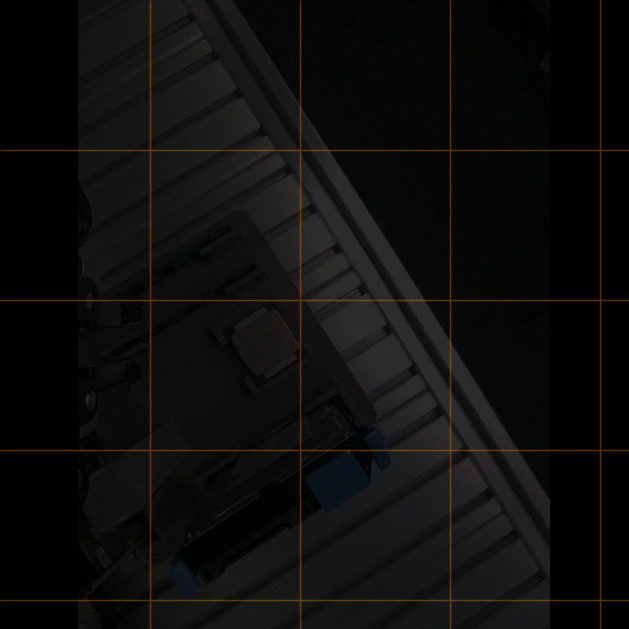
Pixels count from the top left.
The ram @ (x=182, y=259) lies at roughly 35.4 centimetres from the camera.
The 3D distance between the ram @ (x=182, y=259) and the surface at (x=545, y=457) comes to 121.6 centimetres.
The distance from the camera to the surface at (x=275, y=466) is 24.9 centimetres.
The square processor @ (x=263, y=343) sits 35.7 centimetres from the camera.
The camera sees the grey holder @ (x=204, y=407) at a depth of 36.4 centimetres.
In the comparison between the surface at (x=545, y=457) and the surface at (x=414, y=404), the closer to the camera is the surface at (x=414, y=404).
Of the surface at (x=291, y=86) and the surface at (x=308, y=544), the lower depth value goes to the surface at (x=308, y=544).
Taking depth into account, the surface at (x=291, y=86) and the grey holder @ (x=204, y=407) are 111.4 centimetres apart.
